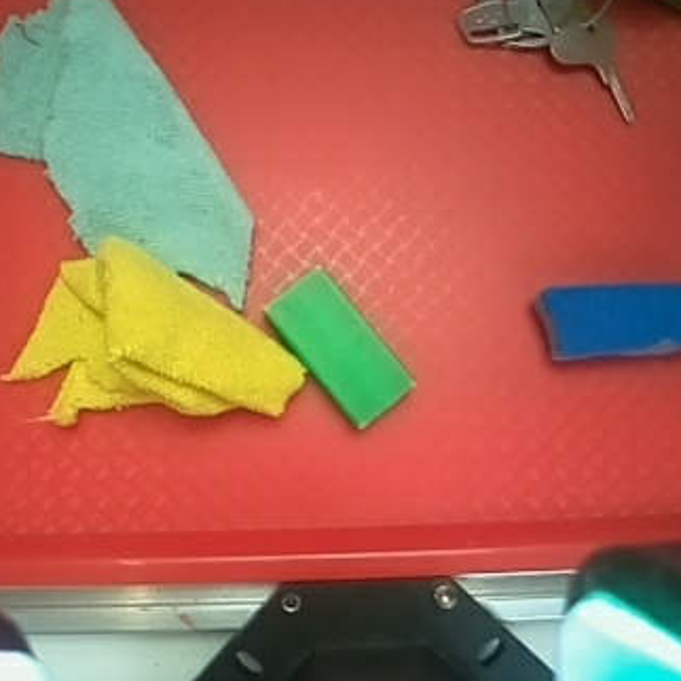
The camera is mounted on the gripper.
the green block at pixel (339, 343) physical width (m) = 0.028
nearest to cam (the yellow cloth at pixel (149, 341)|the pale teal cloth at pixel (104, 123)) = yellow cloth
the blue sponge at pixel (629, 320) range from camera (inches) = 10.9
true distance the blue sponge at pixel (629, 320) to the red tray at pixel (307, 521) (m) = 0.152
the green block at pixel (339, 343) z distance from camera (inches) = 10.5
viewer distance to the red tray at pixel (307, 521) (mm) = 278
